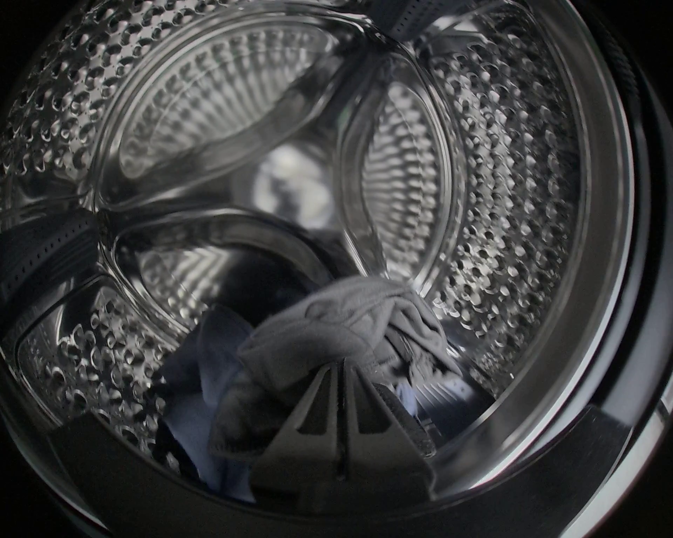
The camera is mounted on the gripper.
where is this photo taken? it's looking into the shiny metal drum of a washing machine or dryer.
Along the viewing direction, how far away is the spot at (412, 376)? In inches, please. About 4.5 inches from the camera.
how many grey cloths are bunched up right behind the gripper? there looks to be one grey cloth bunched up there.
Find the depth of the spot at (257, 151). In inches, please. Roughly 5.9 inches from the viewpoint.
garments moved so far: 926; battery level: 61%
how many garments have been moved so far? 926 garments
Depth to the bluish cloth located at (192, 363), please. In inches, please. 4.6 inches or so.
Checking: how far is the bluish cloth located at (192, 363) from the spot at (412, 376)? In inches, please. Looks like 6.9 inches.
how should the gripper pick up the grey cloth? pinch a loose fold near the top and lift it slowly so it doesn't snag.
